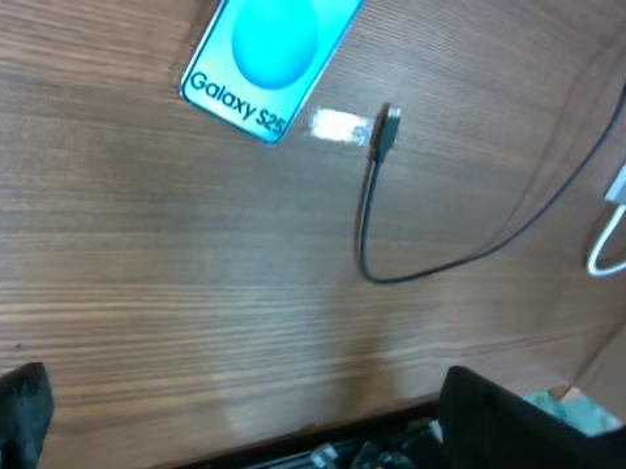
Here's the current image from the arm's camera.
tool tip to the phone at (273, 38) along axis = 0.18 m
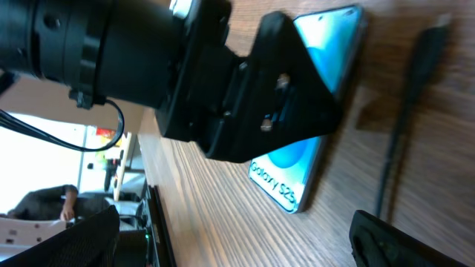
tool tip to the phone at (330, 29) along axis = 0.11 m
